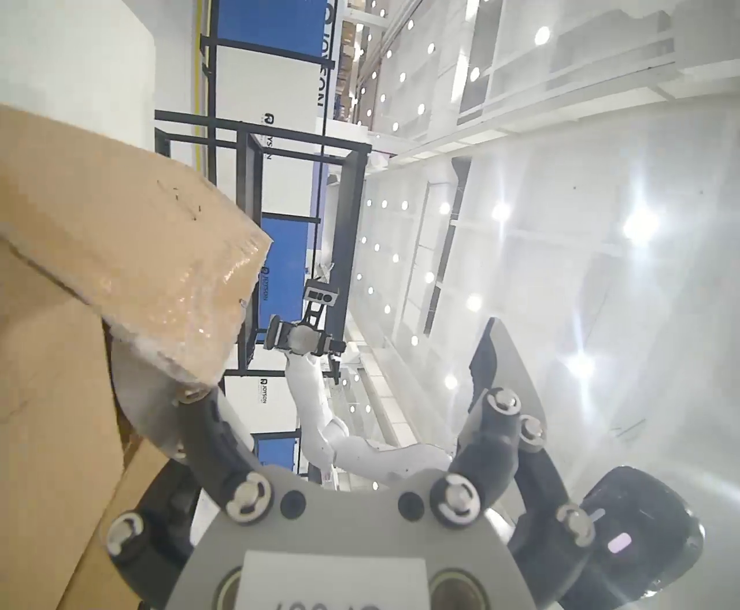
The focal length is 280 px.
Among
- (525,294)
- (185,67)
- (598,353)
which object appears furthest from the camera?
(525,294)

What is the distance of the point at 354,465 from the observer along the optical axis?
0.663 metres

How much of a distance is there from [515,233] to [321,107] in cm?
322.9

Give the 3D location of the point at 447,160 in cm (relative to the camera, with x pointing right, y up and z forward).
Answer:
(190.3, 302.6, 550.9)

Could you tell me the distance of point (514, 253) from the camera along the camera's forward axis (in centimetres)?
413.2

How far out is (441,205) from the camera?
5.777 metres

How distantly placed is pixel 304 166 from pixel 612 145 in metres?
3.578

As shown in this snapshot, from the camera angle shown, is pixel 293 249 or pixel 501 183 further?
pixel 501 183

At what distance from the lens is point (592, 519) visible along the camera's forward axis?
422 mm

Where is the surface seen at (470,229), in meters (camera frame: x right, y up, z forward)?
(2.105, 1.457, 4.951)

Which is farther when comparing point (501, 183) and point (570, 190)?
point (501, 183)

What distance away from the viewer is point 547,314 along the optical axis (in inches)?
144.45

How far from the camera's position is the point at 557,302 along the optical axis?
356.2 cm

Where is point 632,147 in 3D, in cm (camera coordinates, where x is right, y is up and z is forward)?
(314.0, 184.2, 283.7)

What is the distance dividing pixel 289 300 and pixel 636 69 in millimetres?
4613

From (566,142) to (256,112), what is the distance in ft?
12.613

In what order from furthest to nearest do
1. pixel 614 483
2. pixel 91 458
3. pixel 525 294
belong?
pixel 525 294 → pixel 614 483 → pixel 91 458

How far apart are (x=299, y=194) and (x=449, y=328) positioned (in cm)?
376.9

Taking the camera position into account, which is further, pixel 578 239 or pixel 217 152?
pixel 578 239

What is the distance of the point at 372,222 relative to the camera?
7.749 meters

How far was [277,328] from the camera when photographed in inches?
18.65

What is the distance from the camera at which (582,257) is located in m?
3.297

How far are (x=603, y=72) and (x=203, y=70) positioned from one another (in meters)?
4.347
